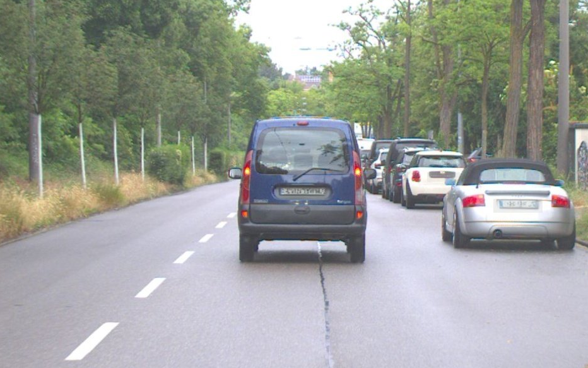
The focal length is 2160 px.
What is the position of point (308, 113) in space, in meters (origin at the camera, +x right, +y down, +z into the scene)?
(0.17, -0.87, 26.66)

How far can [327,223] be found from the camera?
2640 centimetres

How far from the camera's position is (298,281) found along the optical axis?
898 inches

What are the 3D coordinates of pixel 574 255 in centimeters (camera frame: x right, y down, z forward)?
(371, 94, 2864)

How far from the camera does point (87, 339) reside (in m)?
16.4

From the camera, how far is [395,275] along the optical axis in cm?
2437

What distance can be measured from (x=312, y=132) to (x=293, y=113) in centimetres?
50

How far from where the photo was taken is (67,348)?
621 inches

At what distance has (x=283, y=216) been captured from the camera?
86.4ft

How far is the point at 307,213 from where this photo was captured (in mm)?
26356

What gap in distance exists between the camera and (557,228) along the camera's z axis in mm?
31292

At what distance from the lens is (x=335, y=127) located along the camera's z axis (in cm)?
2656

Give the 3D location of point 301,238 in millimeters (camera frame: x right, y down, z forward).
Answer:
(90, 669, 26919)
